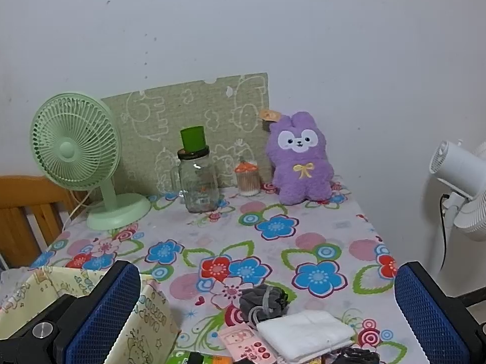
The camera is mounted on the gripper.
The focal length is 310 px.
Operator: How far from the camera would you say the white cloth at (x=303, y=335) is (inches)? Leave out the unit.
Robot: 11.3
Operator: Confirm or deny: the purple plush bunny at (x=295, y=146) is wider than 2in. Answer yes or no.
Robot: yes
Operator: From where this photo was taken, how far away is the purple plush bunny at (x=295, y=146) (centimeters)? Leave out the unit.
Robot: 68.2
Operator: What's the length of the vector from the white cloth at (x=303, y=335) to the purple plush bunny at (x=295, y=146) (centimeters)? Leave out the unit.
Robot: 45.9
